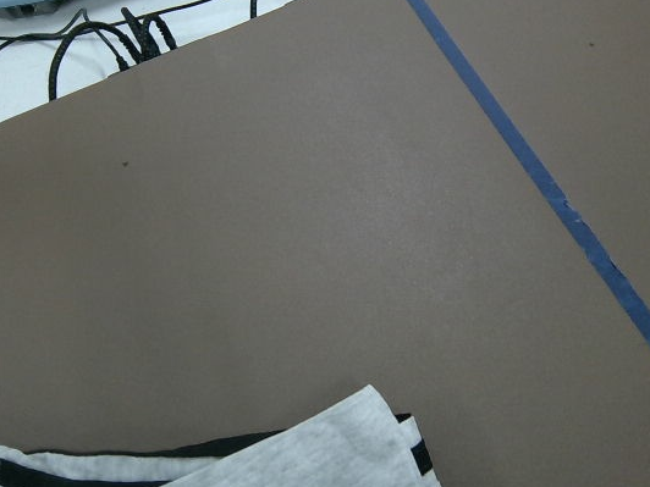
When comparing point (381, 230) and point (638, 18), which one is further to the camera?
point (638, 18)

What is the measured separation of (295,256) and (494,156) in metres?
0.12

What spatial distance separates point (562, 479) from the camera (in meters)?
0.23

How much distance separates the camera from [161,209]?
0.34 metres

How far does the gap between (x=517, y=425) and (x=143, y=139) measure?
0.906 feet

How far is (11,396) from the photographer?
299mm

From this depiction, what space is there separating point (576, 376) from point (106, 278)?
0.25m

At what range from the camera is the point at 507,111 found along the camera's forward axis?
0.33 meters

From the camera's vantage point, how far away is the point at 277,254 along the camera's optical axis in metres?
0.31

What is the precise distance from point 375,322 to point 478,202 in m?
0.09

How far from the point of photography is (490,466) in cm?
24.2

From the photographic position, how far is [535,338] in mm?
264

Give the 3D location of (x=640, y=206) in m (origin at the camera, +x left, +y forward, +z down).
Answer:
(-0.163, 0.286, -0.019)

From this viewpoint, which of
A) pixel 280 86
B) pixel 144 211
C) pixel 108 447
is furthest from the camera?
pixel 280 86

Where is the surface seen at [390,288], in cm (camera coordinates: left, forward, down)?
(-3.4, 29.0, 2.3)

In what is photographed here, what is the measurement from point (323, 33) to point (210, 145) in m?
0.11

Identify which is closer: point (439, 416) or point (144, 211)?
point (439, 416)

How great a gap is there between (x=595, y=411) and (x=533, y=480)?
0.04m

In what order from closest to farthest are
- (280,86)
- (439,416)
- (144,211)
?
(439,416) < (144,211) < (280,86)

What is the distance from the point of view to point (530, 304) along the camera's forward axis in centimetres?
27.3

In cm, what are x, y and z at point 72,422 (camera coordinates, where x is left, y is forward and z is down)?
(12.6, 28.6, 9.0)

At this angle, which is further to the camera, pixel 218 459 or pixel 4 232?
pixel 4 232

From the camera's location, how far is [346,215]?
0.31 meters
